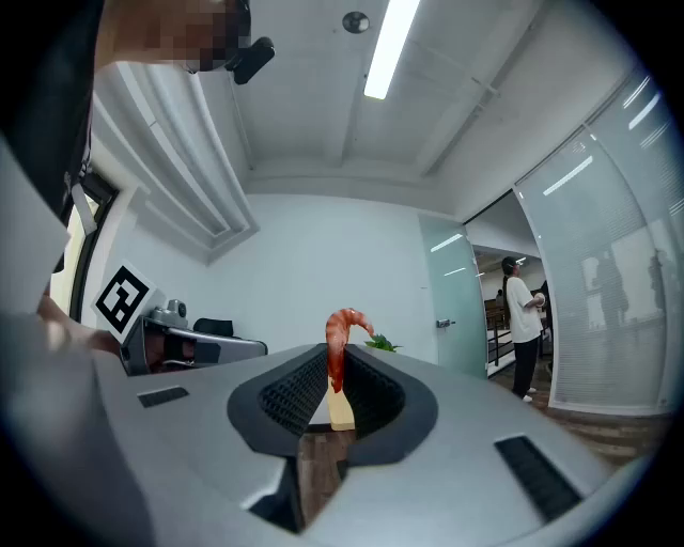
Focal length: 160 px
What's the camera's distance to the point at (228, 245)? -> 4.9 feet
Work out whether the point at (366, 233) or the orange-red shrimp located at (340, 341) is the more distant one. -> the point at (366, 233)
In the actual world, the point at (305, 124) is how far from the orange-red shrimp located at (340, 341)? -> 8.2 feet
